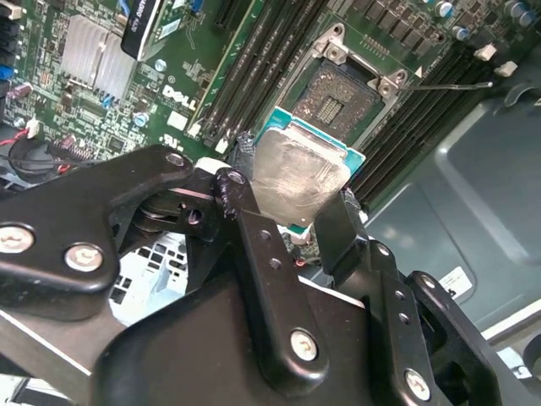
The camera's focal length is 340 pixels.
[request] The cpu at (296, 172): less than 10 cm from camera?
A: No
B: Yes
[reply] A: No
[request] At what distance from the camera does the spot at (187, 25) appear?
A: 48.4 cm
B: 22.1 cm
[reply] B: 22.1 cm
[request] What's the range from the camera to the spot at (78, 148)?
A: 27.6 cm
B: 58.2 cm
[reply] A: 27.6 cm
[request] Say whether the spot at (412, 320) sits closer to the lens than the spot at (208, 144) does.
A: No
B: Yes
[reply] B: Yes
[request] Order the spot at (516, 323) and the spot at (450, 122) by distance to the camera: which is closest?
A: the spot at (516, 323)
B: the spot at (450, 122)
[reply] A: the spot at (516, 323)
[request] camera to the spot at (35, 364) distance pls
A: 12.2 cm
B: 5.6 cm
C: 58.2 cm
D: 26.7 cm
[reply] B: 5.6 cm
